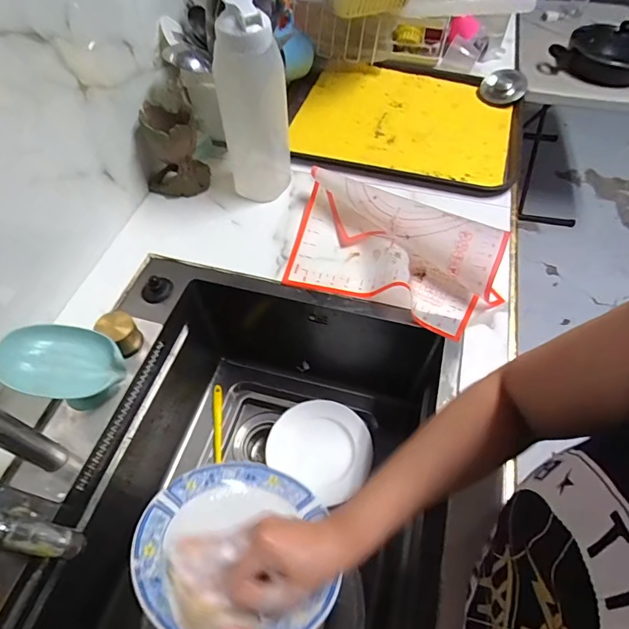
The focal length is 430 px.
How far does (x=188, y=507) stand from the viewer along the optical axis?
422 millimetres

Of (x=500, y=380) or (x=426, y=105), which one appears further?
(x=426, y=105)

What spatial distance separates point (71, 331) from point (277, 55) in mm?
426

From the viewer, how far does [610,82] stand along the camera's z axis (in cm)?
139.8

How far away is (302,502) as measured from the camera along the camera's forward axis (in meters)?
0.458

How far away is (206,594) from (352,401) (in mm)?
422

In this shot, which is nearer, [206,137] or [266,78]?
[266,78]

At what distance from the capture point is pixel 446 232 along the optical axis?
583 mm

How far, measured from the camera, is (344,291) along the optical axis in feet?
1.947

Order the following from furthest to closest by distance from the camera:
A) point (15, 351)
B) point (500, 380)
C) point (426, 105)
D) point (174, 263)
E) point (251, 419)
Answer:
point (426, 105) > point (251, 419) > point (174, 263) > point (15, 351) > point (500, 380)

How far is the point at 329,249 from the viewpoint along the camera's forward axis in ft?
2.086

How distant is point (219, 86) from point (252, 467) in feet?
1.600

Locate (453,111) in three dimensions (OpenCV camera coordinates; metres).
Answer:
(0.279, -0.408, 0.858)

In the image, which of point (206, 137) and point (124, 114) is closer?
point (124, 114)

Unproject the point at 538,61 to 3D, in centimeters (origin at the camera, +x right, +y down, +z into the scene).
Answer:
(75.9, -85.4, 144.1)

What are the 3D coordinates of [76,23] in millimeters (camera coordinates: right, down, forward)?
(-279, -341, 500)

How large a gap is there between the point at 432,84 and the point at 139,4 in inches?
22.60

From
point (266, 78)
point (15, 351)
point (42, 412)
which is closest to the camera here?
point (15, 351)

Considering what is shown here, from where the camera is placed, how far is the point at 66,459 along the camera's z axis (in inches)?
18.57

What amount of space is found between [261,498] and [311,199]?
0.442m

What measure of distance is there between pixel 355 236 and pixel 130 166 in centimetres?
36.1

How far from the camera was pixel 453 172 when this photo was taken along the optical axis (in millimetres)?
729

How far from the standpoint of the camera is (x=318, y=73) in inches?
34.11
